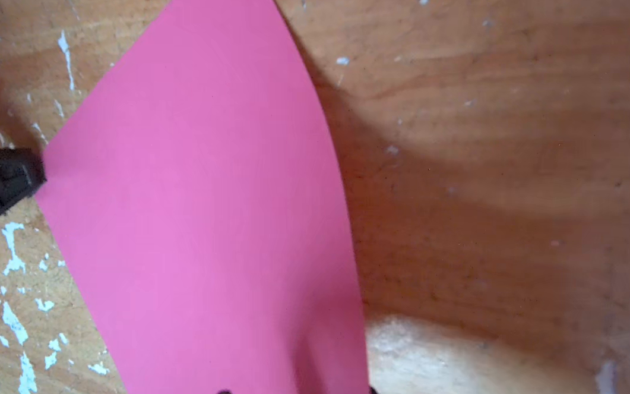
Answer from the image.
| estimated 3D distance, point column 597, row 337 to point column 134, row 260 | 15.2 cm |
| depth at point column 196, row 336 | 15.1 cm |
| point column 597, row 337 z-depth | 10.2 cm |
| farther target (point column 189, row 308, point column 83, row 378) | Point column 83, row 378 |
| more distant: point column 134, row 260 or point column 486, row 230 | Point column 134, row 260 |
